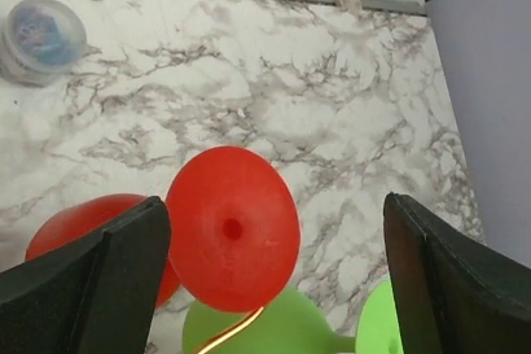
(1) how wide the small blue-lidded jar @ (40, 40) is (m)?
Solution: 0.076 metres
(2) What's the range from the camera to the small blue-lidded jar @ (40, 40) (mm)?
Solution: 385 millimetres
